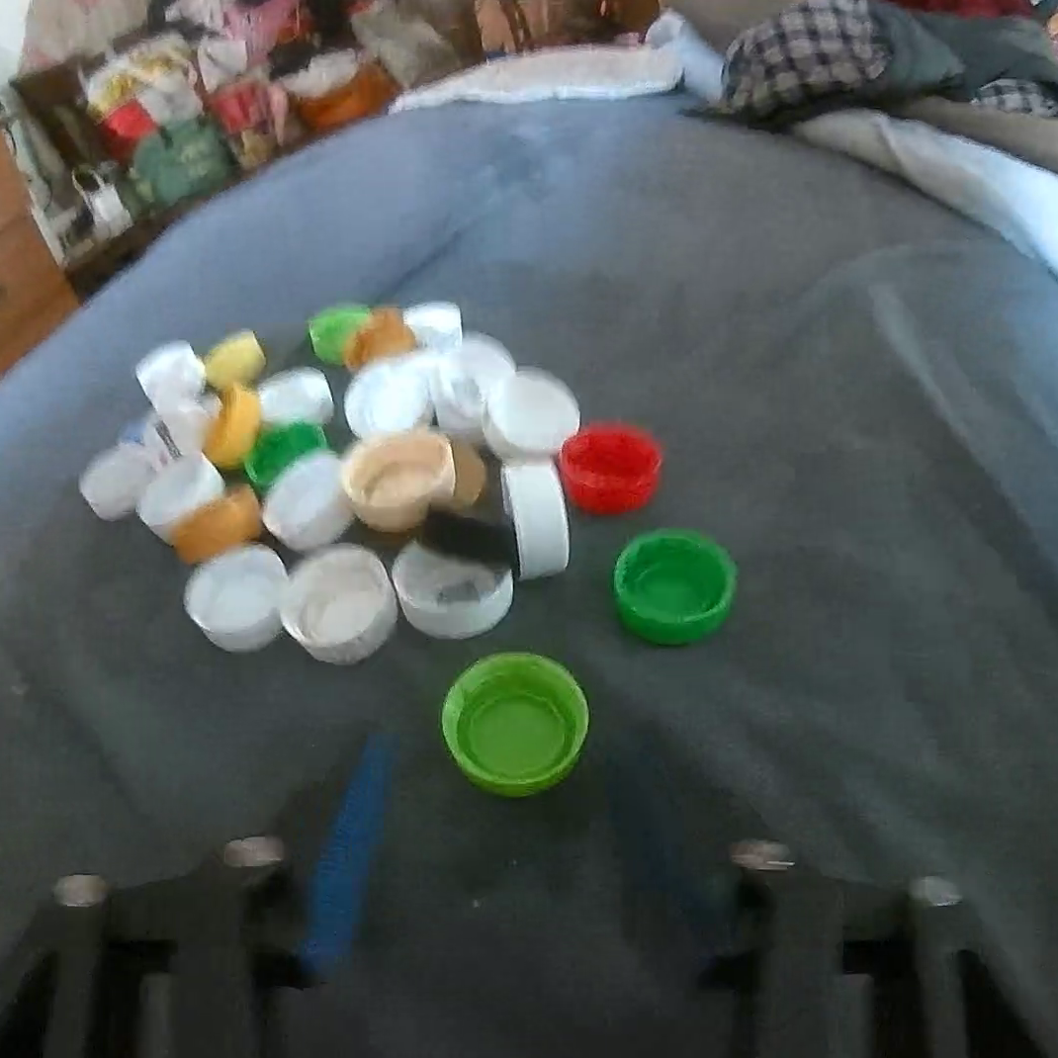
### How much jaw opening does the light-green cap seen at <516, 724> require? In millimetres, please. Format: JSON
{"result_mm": 31}

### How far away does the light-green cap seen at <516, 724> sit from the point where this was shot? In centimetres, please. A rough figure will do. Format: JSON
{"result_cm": 13}

